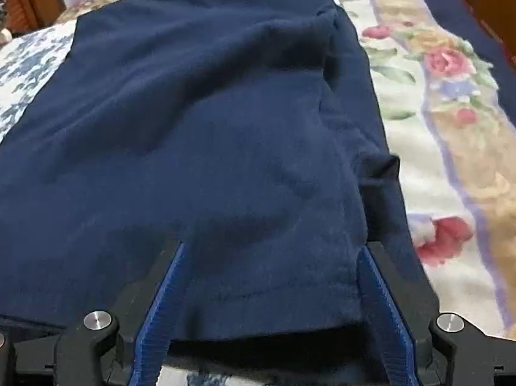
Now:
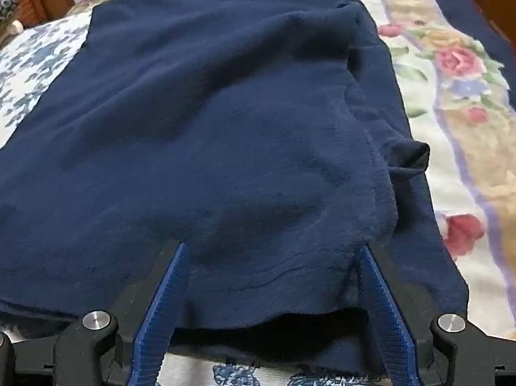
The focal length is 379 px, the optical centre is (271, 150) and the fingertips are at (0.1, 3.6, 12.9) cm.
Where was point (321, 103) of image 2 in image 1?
[294, 114]
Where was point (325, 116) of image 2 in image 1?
[297, 128]
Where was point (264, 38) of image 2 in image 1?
[242, 48]
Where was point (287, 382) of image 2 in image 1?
out of view
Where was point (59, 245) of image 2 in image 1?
[42, 258]
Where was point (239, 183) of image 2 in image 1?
[211, 195]
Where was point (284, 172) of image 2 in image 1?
[254, 185]
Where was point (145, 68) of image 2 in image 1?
[128, 78]
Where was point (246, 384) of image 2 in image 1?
out of view
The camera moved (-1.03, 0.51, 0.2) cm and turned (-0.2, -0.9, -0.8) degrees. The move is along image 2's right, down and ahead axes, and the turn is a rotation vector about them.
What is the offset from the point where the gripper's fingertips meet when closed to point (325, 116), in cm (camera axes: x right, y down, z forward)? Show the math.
Same point in image 1: (297, 128)
Lens distortion: small
With the camera's turn undone = (297, 128) rotated by (0.2, 0.9, 0.8) degrees = (303, 127)
Disparity in x = 303 - 325 = -22 px
Pixels from centre = 303 - 271 = 32 px
Depth = (focal length × move right - pixels from centre × move ahead) / disparity = (379 × (-1.03) - 32 × 0.2) / (-22) = (-390.37 - 6.4) / (-22) = -396.77 / (-22) = 18.0 cm
Right of the camera = (x - centre x) × depth / focal length = (325 - 271) × 18.0 / 379 = 2.6 cm
Down from the camera = (y - centre y) × depth / focal length = (116 - 150) × 18.0 / 379 = -1.6 cm
From the fingertips = (right, down, depth) - fingertips = (2.6, -1.6, 18.0) - (0.1, 3.6, 12.9) = (2.5, -5.2, 5.1) cm
If I closed now, would that point be between the fingertips? no
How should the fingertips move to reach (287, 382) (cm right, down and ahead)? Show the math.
Same point in image 1: out of view, so can't triangulate
Estimated depth ≈ 12.0 cm
Right of the camera ≈ 0.6 cm
Down from the camera ≈ 8.5 cm
From the fingertips = (right, down, depth) - fingertips = (0.6, 8.5, 12.0) - (0.1, 3.6, 12.9) = (0.5, 4.9, -0.9) cm
If I closed now, would that point be between the fingertips? no
